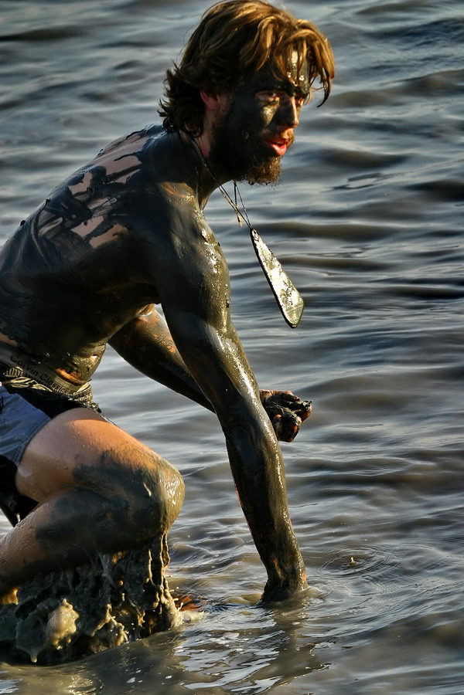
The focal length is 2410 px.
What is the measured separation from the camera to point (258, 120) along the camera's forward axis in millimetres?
6824

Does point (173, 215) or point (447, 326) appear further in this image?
point (447, 326)

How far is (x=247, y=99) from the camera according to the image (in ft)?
22.3

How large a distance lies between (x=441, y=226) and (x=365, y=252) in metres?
0.76

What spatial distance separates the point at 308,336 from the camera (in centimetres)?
1264

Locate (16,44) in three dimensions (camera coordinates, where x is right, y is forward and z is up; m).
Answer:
(-2.29, 25.64, 3.23)

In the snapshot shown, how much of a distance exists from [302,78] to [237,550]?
7.06 ft

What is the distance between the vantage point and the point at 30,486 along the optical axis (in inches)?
270

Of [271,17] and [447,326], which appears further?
[447,326]

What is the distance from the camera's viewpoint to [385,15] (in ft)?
79.9

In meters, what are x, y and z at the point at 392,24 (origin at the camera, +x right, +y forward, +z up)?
(1.59, 23.91, 3.21)

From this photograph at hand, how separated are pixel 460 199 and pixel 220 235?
168cm

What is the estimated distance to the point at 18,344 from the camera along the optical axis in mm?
7184

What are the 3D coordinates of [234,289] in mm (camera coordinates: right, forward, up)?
(16, 14219, 344)

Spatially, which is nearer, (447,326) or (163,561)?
(163,561)

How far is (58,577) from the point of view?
6773mm

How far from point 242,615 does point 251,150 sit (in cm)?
138

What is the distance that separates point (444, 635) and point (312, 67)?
5.54 feet

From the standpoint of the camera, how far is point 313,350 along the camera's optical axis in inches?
480

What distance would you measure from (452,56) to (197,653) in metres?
16.0

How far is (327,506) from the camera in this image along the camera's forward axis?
899 centimetres
